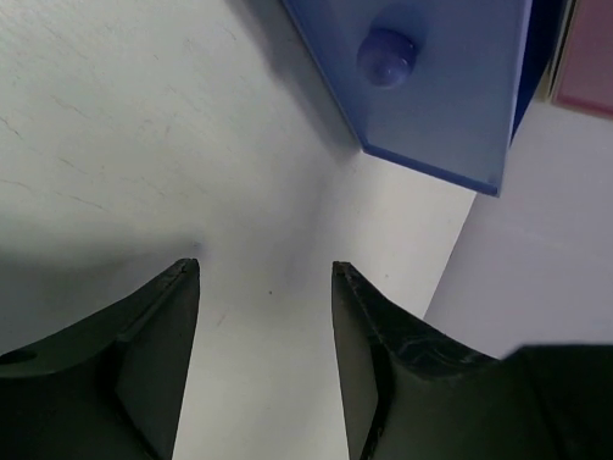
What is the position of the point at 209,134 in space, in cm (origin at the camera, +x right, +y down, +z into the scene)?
(-3.2, -3.1, 15.4)

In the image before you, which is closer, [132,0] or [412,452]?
[412,452]

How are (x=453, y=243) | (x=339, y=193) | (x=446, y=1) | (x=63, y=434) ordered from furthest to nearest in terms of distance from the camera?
1. (x=453, y=243)
2. (x=339, y=193)
3. (x=446, y=1)
4. (x=63, y=434)

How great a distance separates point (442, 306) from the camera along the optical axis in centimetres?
84.0

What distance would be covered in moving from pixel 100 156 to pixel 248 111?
63mm

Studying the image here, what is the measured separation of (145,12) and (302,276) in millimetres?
178

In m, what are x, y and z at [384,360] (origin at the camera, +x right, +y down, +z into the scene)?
(0.012, 0.020, 0.076)

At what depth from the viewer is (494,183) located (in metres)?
0.23

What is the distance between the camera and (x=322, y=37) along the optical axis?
175 millimetres

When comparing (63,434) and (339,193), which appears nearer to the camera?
(63,434)

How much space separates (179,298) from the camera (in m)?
0.12

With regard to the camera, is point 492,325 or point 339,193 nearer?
point 339,193

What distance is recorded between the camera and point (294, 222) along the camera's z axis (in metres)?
0.23

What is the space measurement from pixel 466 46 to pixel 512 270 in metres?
0.76

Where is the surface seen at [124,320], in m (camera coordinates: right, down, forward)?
(-0.036, 0.018, 0.093)

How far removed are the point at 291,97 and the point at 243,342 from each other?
0.12m

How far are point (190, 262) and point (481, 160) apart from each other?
136mm

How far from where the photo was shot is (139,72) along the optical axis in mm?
120

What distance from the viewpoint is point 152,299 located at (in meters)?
0.11

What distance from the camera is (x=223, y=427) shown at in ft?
0.82

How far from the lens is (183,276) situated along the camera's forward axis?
127 millimetres

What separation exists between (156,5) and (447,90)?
103 mm

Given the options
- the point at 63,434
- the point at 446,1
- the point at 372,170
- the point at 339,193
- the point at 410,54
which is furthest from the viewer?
the point at 372,170
